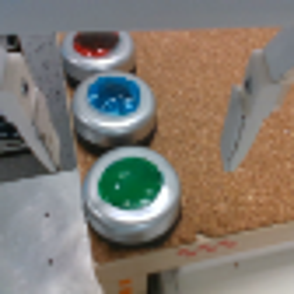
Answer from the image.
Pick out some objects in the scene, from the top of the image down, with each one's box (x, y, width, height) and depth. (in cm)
1. red push button: [74, 32, 45, 24], 33.3 cm
2. blue push button: [88, 77, 52, 39], 29.0 cm
3. green push button: [98, 158, 66, 52], 24.4 cm

